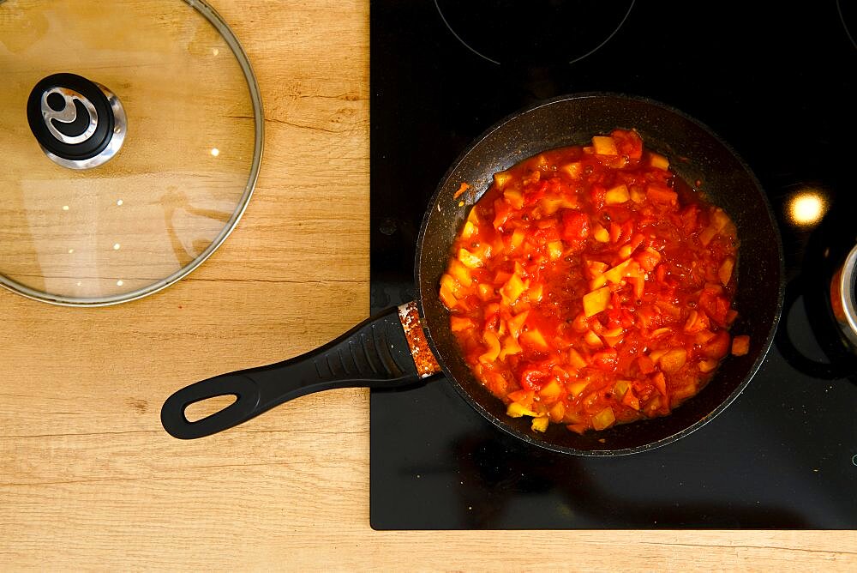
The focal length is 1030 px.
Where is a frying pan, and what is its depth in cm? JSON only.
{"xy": [435, 243], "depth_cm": 75.1}
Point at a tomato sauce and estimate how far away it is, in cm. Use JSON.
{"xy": [591, 286], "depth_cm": 72.6}
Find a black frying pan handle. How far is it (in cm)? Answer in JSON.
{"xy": [300, 376], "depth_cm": 69.9}
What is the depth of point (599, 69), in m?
0.769
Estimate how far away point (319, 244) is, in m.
0.785
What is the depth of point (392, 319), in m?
0.709
